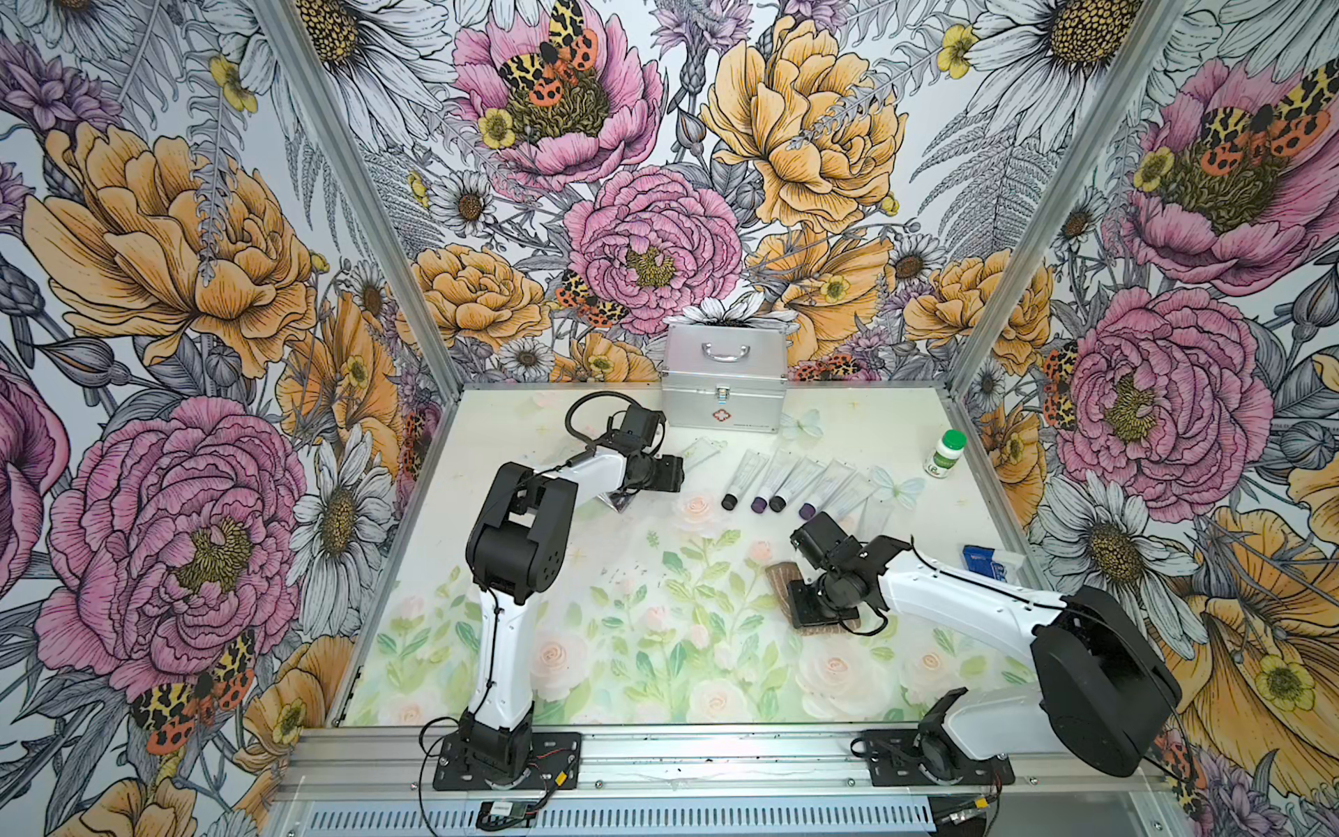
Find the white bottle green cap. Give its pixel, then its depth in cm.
(941, 462), 103.4 cm
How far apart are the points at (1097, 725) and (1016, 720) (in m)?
0.126
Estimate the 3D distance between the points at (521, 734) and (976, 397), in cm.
112.9
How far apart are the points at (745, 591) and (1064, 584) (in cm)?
56.8
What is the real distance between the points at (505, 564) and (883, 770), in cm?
60.3
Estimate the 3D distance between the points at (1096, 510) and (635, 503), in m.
0.787
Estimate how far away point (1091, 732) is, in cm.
43.7
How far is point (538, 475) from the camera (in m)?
0.609
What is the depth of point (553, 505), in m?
0.581
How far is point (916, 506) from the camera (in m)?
1.036
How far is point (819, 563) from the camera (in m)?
0.722
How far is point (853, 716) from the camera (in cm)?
80.1
